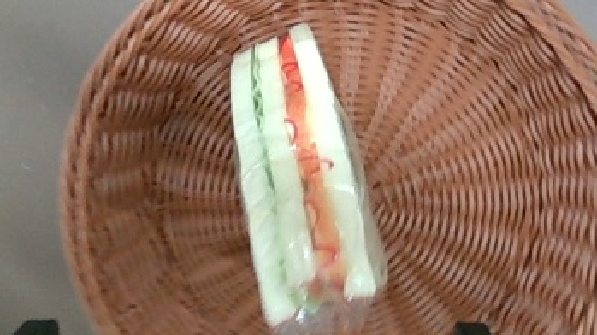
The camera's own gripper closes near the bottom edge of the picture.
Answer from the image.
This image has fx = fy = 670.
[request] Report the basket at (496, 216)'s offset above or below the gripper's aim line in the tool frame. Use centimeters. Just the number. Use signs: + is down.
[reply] 3.5
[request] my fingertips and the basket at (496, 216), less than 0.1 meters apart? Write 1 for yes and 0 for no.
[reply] 0
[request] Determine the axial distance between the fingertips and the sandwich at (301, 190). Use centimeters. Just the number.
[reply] 12.5
